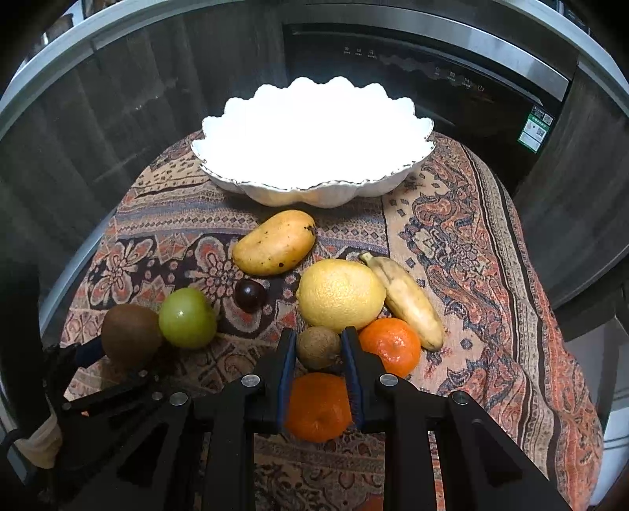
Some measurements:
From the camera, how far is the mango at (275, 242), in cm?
Approximately 19.4 centimetres.

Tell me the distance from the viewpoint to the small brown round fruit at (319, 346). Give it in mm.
Approximately 112 millimetres.

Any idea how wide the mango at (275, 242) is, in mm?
Approximately 48 millimetres.

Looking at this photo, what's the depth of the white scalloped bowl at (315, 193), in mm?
Approximately 184 millimetres.

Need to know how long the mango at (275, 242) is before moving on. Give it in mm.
Approximately 74 millimetres.

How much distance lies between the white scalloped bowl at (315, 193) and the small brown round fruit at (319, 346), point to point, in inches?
Approximately 4.8 inches.

